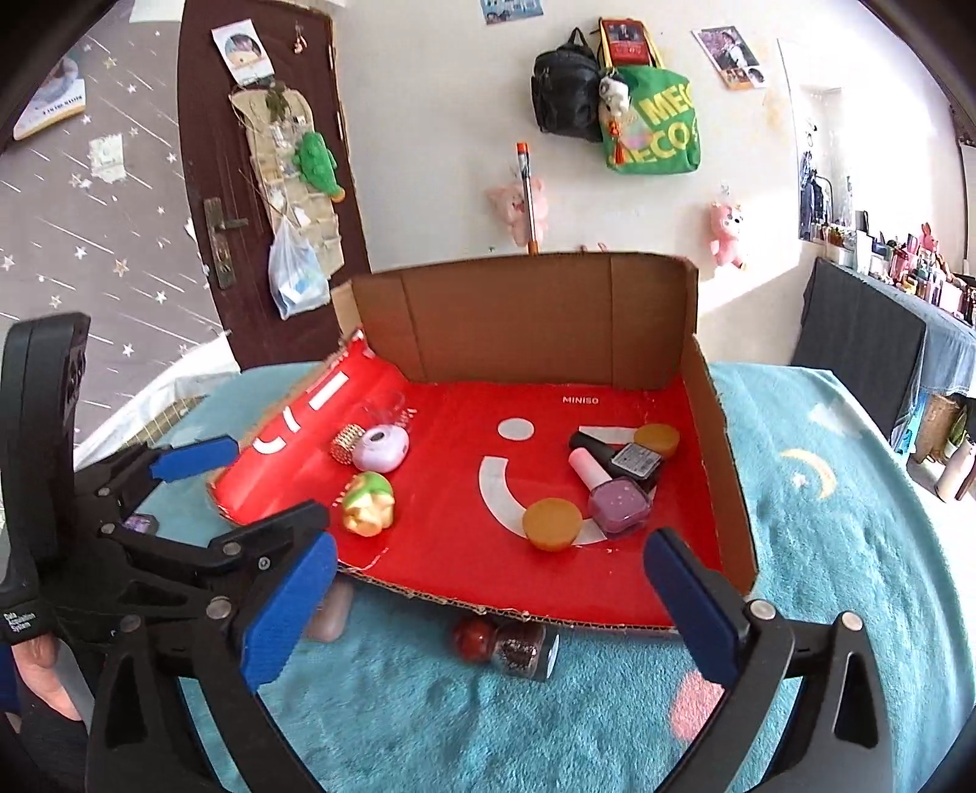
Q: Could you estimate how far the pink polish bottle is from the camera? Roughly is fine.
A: Depth: 22 centimetres.
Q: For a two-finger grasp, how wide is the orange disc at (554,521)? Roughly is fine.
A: About 4 centimetres.
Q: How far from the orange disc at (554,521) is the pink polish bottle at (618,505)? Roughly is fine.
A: Roughly 4 centimetres.
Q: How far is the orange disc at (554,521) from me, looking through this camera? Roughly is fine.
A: 22 centimetres, roughly.
